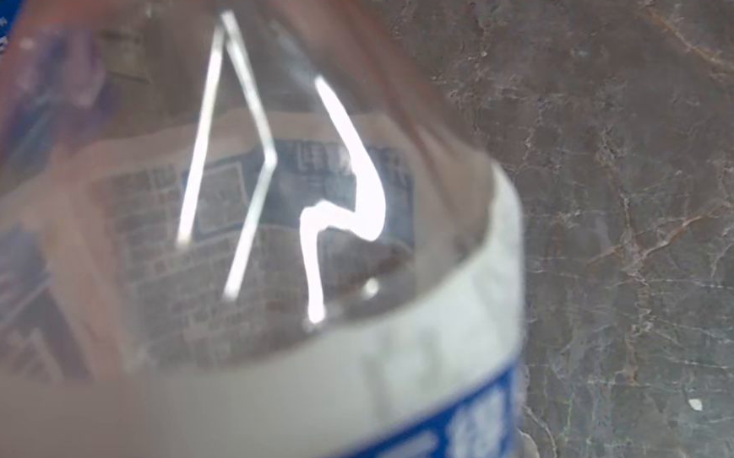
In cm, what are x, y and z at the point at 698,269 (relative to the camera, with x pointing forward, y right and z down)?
(30.5, 16.0, 1.6)

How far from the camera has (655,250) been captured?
0.311 metres

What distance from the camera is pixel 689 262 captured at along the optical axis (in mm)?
306

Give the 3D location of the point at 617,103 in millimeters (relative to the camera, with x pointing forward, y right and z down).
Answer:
(368, 154, -75)

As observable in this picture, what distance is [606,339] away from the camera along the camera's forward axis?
0.943 ft

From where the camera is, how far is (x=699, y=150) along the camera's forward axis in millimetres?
345

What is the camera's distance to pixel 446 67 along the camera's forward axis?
0.395m

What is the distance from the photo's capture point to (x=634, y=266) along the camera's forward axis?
0.307 meters

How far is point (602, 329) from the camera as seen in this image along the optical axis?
0.950ft

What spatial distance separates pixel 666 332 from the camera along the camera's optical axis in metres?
0.288

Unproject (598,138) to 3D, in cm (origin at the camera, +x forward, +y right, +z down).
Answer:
(35.3, 13.5, -5.2)

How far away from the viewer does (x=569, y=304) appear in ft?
0.975
